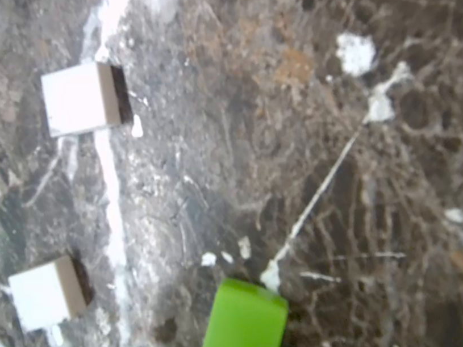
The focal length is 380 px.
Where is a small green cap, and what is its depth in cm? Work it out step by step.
Location: (246, 324)
Edges: (209, 317), (282, 337)
Size in pixels = sqrt((282 - 209)^2 + (337 - 317)^2) = 76 px
Actual size: about 1.8 cm
Distance from the camera = focal length * actual size / size in pixels = 380 * 1.8 / 76 = 9.0 cm
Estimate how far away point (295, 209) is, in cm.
9.6
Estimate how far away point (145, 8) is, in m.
0.101
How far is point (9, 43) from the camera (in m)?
0.113
